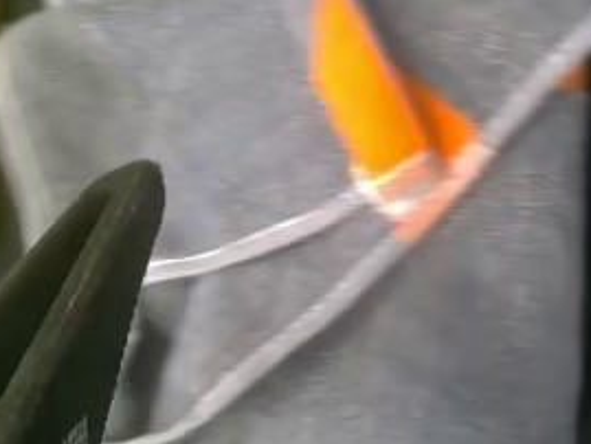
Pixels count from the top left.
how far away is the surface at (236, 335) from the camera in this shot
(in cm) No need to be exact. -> 21 cm
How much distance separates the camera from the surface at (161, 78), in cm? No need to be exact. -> 22 cm
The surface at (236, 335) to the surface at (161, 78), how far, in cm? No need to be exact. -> 8 cm
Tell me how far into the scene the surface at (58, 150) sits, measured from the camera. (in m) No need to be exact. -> 0.23 m
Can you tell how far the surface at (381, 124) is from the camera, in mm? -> 173 mm
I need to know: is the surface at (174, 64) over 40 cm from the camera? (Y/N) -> N
